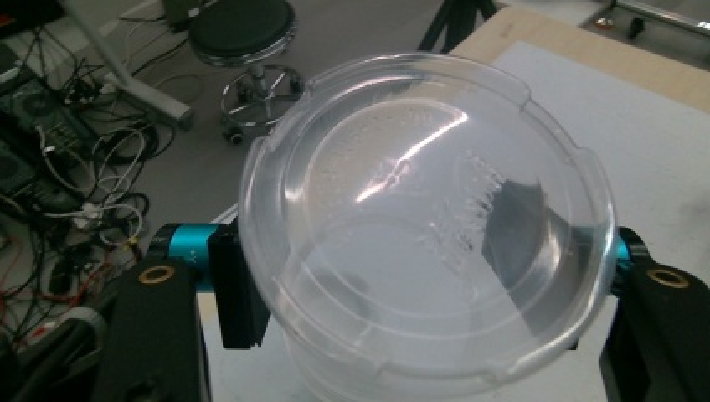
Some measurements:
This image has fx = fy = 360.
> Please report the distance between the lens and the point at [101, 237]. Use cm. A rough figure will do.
roughly 117 centimetres
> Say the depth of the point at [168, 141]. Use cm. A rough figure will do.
roughly 140 centimetres
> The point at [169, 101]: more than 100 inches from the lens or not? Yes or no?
no
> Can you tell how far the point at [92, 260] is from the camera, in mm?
roughly 1126 millimetres
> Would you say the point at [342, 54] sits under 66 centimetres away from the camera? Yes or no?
no
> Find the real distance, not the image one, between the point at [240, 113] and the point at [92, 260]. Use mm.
roughly 676 millimetres
